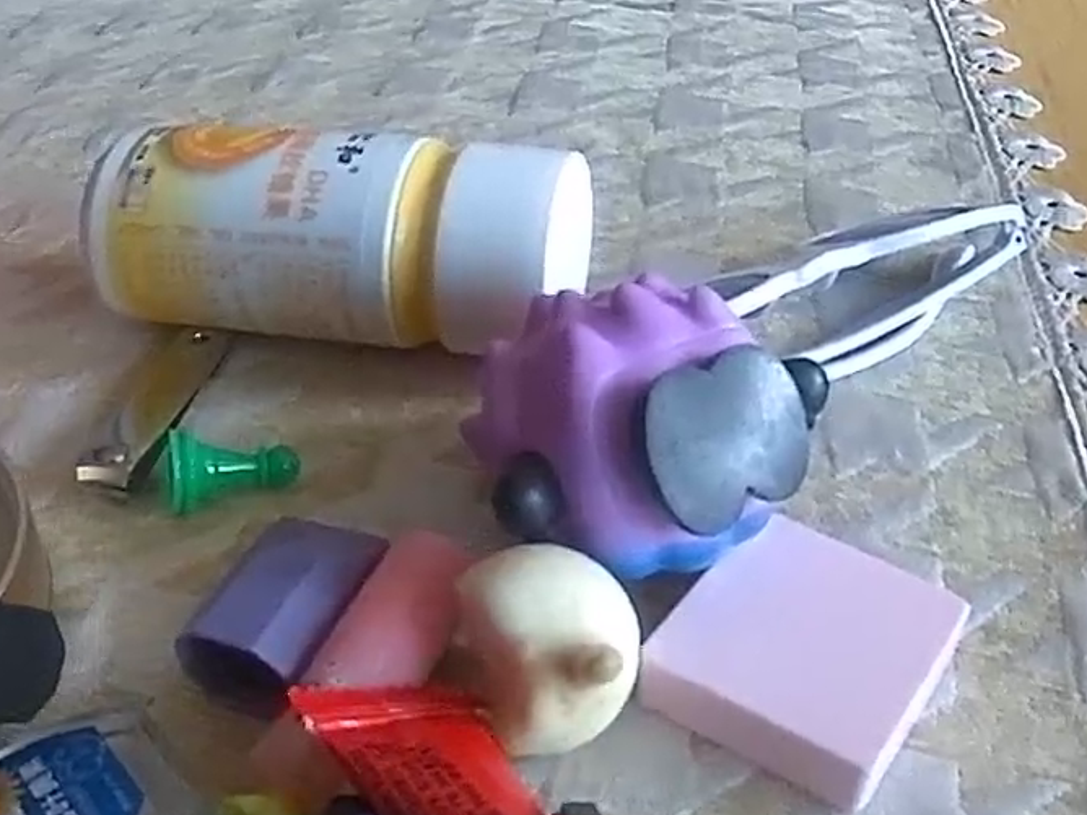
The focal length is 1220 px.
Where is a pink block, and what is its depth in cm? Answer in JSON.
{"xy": [804, 656], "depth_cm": 18.0}
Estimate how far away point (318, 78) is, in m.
0.369
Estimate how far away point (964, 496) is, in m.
0.220
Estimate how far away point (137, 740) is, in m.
0.174
